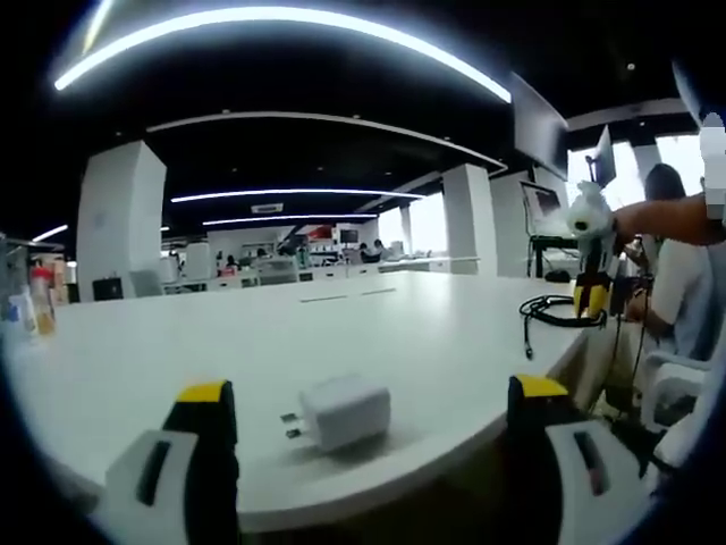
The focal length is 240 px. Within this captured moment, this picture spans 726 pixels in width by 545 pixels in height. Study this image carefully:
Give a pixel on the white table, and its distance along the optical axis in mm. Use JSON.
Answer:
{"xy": [340, 328], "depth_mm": 379}

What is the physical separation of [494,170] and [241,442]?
5784 mm

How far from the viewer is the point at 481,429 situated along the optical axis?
116 mm

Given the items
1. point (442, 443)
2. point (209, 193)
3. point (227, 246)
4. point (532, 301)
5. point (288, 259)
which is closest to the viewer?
point (442, 443)

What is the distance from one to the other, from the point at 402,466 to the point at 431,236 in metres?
5.99

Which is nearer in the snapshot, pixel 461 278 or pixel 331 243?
pixel 461 278

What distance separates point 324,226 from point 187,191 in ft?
11.97

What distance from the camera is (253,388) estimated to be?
18.6 centimetres

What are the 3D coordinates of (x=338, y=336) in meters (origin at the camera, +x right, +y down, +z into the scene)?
(-0.042, 0.095, 0.338)

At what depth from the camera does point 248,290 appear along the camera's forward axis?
3.142 feet

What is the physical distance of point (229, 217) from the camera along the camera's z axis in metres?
5.37

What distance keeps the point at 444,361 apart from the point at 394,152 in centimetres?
434.2

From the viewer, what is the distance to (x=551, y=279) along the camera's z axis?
59.9 centimetres

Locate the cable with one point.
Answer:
[550, 309]

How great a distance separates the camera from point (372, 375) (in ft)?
0.71

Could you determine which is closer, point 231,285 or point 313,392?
point 313,392

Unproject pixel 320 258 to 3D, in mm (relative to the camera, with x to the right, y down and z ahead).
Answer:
(-1231, -341, 6144)

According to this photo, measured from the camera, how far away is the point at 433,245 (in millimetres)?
5690

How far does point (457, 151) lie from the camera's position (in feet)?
12.73

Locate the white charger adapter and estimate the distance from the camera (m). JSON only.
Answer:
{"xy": [340, 411], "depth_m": 0.107}
